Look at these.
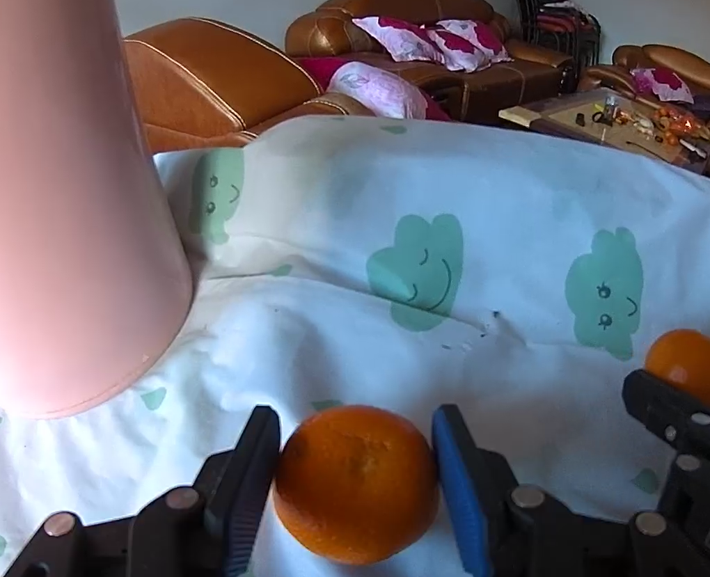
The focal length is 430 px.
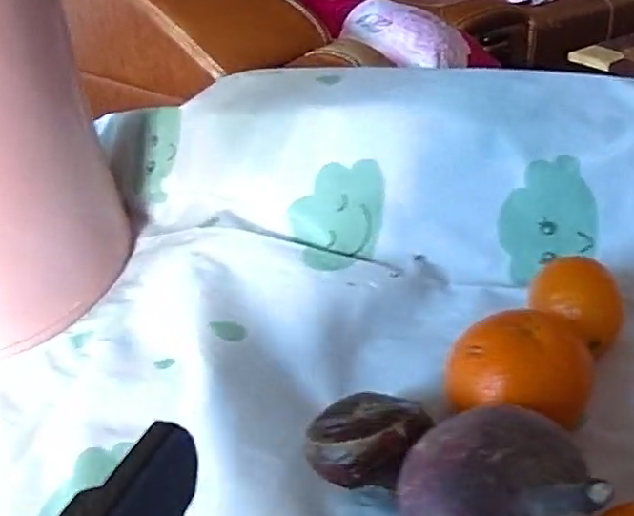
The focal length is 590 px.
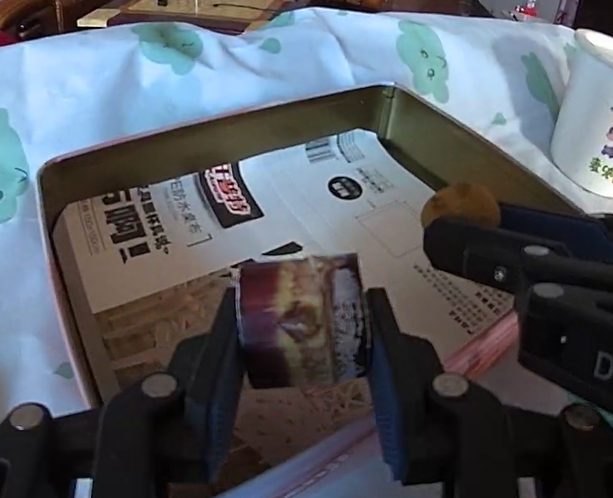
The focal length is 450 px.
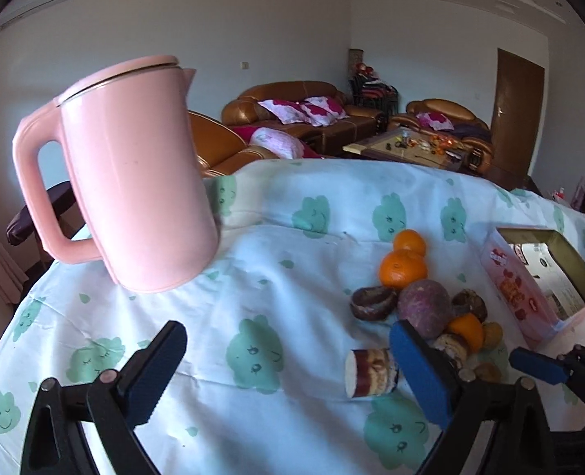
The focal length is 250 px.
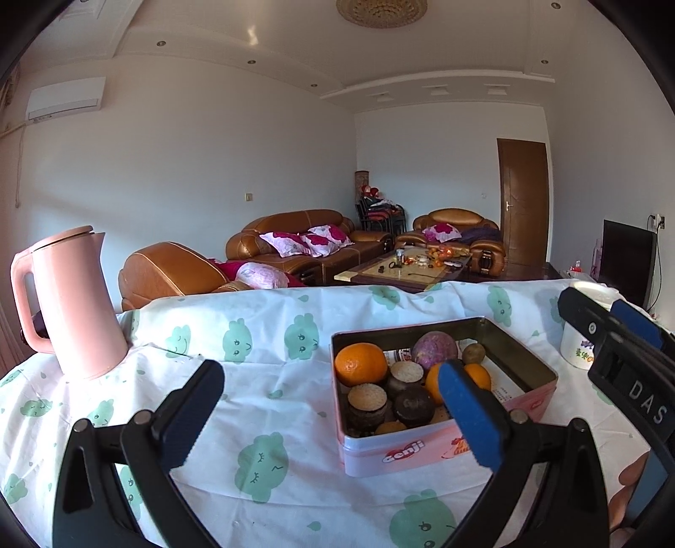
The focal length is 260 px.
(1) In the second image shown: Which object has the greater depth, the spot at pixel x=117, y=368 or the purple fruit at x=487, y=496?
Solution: The spot at pixel x=117, y=368, I'd say.
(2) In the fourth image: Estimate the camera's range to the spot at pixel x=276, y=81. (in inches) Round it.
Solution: Around 105 inches.
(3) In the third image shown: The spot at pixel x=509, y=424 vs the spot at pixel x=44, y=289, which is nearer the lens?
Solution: The spot at pixel x=509, y=424 is in front.
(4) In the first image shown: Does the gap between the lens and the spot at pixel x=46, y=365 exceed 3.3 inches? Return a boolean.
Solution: true
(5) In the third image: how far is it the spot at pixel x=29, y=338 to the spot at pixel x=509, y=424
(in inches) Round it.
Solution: Somewhere around 7 inches.
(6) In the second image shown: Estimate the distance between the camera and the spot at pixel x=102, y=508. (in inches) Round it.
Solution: Around 3 inches.
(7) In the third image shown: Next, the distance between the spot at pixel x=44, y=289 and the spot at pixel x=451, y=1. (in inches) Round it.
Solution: About 176 inches apart.
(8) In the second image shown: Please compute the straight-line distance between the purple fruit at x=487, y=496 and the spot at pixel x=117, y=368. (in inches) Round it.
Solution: It comes to 6 inches.
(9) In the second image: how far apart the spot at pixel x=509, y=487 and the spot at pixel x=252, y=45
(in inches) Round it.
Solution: Approximately 40 inches.
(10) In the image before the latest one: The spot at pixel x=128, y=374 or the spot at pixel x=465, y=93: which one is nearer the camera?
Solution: The spot at pixel x=128, y=374 is nearer the lens.
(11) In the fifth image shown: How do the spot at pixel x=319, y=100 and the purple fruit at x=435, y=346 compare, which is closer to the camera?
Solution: Should be the purple fruit at x=435, y=346.
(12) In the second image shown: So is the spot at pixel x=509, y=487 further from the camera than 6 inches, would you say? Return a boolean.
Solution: false
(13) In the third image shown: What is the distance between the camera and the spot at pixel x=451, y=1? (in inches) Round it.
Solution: 144 inches or so.
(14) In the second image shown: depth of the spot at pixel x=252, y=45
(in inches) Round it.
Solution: The camera is 40 inches from the spot at pixel x=252, y=45.
